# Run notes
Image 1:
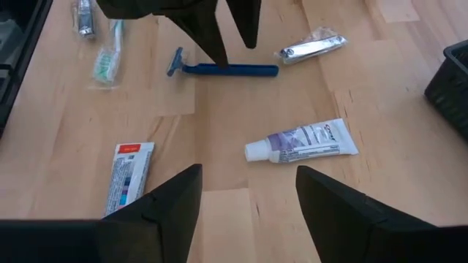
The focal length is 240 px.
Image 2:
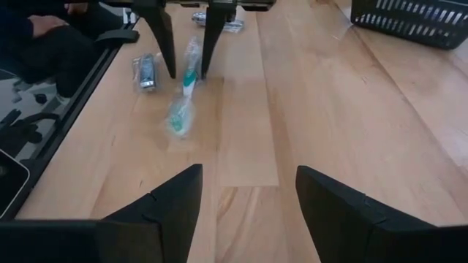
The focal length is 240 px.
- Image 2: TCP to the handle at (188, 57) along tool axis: 22 cm
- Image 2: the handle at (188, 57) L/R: Left
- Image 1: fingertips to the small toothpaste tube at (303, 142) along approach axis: 9 cm
